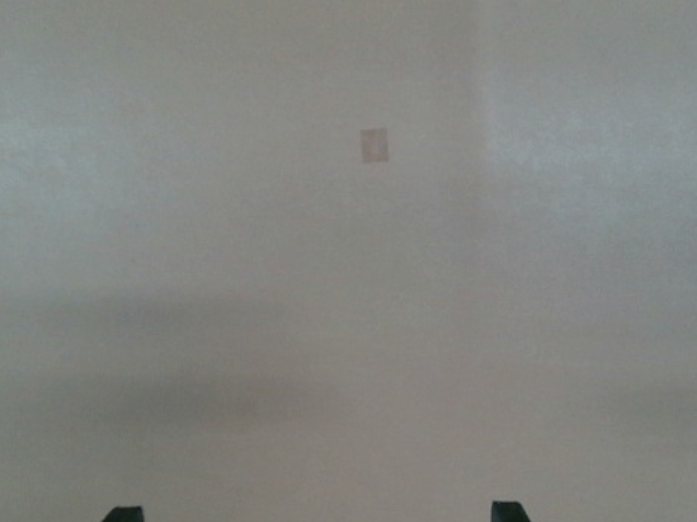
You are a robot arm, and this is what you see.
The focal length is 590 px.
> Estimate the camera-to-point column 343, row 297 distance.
55.0cm
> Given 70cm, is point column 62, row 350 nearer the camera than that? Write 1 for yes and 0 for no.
1
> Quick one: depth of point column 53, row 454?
57.4cm
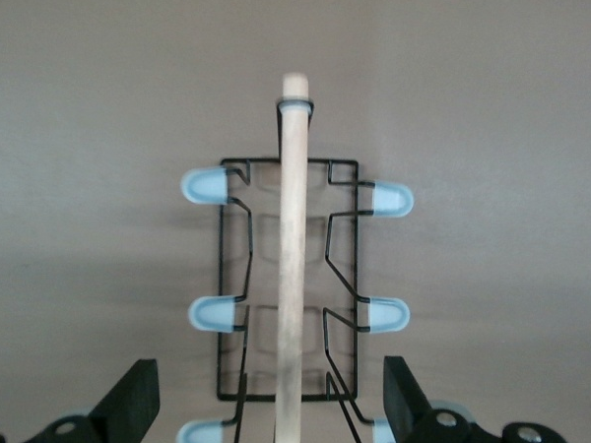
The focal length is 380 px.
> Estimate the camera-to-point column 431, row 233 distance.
37.4cm
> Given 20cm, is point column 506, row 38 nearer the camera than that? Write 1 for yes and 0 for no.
0
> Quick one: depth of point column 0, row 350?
35.6cm
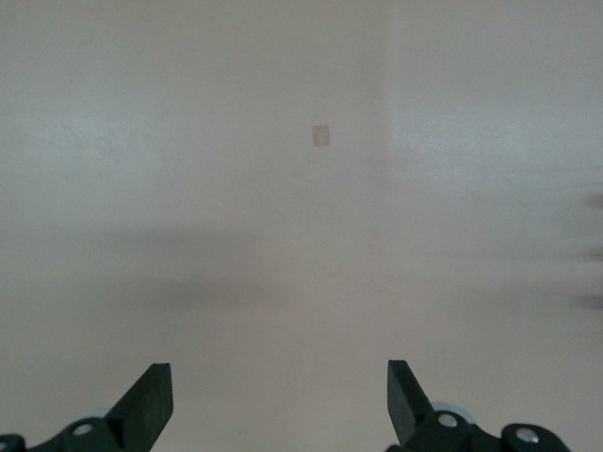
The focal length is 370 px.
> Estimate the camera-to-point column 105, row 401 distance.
59.3cm
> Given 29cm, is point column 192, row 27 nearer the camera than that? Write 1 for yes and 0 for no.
0
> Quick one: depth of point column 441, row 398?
57.4cm
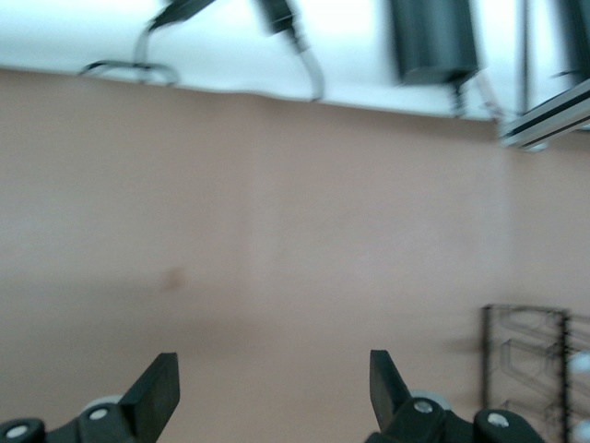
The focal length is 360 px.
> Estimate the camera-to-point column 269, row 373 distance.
50.3cm
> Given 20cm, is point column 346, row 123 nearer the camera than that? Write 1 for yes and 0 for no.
0
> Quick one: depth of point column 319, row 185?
53.8cm
